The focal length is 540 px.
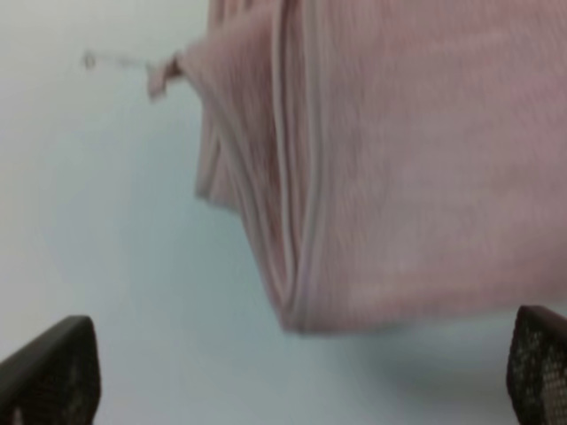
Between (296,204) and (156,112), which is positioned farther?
(156,112)

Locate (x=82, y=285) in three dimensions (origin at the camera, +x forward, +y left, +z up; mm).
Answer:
(294, 111, -40)

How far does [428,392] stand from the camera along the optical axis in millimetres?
310

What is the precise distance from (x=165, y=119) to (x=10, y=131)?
0.080m

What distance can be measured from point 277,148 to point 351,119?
0.109ft

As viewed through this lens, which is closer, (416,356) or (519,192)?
(519,192)

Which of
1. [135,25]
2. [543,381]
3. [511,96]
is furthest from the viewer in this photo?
[135,25]

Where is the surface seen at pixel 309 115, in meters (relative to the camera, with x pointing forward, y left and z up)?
(0.217, -0.009, 0.039)

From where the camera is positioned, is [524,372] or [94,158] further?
[94,158]

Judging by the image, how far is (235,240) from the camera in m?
0.290

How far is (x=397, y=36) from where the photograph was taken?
0.689 feet

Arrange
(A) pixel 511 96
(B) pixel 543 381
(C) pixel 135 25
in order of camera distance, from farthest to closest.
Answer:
(C) pixel 135 25 > (A) pixel 511 96 > (B) pixel 543 381

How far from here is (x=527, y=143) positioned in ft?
0.712

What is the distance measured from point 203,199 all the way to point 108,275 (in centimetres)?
7.4

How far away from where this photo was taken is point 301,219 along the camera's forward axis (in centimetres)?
23.3

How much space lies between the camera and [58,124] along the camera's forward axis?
10.89 inches

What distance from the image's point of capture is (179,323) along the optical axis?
29.7cm

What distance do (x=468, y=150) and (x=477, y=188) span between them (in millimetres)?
17

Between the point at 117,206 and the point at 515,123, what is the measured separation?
0.645 feet

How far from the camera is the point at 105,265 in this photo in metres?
0.292

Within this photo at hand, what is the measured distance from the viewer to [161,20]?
0.265 m

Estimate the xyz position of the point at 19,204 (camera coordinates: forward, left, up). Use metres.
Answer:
(0.286, 0.142, 0.004)

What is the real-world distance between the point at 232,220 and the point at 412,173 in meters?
0.105
